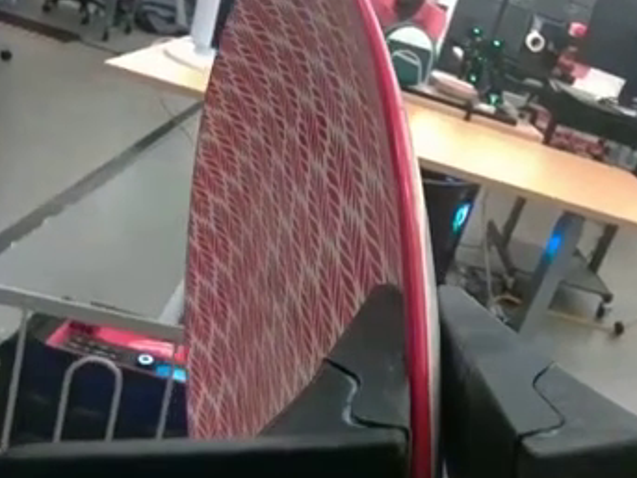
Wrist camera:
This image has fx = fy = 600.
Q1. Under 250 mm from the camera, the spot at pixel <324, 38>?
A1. Yes

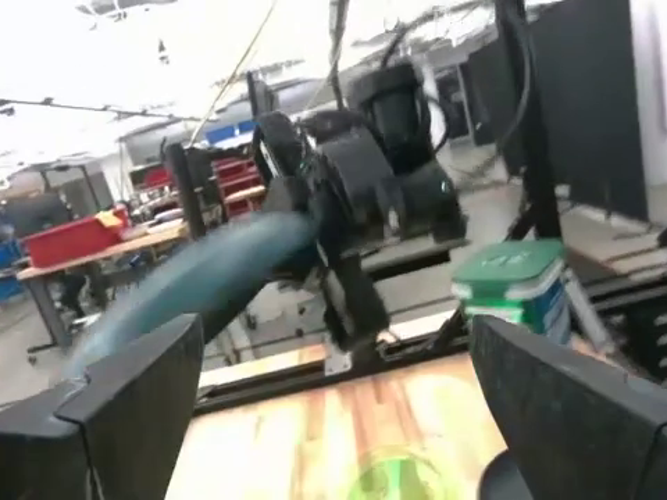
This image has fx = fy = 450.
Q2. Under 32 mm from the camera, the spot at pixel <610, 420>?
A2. No

